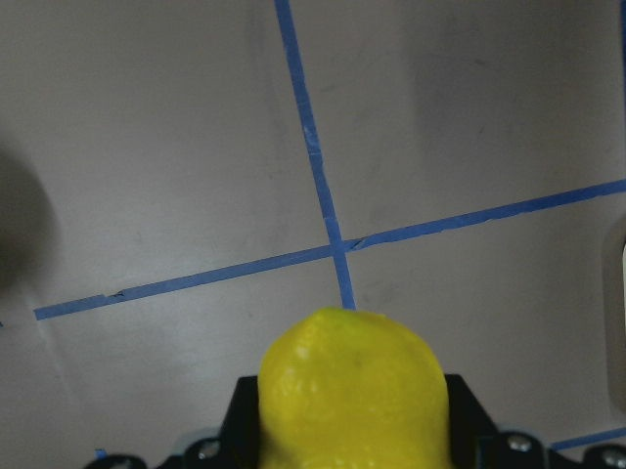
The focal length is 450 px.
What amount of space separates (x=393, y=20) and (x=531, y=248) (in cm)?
20.6

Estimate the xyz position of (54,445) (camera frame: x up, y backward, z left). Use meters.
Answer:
(-0.188, -0.403, 0.233)

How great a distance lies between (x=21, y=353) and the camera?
0.38 meters

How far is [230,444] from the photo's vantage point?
0.11 m

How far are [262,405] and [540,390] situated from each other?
361 millimetres

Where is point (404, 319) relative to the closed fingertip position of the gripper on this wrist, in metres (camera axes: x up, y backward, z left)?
(-0.013, -0.220, -0.063)

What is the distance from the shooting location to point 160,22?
0.31 meters

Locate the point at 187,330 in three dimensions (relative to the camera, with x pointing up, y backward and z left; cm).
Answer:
(-7.9, -37.5, 10.5)

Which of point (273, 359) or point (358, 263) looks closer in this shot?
point (273, 359)

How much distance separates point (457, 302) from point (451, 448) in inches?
9.94

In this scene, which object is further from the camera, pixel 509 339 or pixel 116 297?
pixel 509 339

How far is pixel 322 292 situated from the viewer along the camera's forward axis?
14.57 inches

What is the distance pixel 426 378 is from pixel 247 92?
0.834 feet

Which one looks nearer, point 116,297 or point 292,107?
point 292,107

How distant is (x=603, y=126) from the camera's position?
34.0 centimetres

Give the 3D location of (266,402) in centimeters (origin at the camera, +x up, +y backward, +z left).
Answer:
(-4.8, -12.9, 1.4)

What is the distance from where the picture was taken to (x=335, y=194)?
0.35 m

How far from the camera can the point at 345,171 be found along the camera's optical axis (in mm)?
342

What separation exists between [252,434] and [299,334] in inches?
1.21

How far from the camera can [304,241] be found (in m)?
0.36

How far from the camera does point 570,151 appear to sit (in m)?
0.34

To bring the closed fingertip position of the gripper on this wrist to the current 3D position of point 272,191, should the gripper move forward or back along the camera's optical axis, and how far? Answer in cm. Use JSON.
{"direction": "forward", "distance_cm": 18.5}

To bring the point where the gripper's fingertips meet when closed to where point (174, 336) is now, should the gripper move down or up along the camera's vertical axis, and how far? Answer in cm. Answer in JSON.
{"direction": "down", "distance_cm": 2.7}

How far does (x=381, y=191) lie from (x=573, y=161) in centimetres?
14.8

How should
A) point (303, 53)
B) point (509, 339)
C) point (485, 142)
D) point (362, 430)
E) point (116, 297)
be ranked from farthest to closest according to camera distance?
point (509, 339)
point (116, 297)
point (485, 142)
point (303, 53)
point (362, 430)

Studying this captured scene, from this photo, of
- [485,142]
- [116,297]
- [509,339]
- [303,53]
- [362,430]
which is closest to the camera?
[362,430]

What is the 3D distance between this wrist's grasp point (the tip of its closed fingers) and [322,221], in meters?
0.20
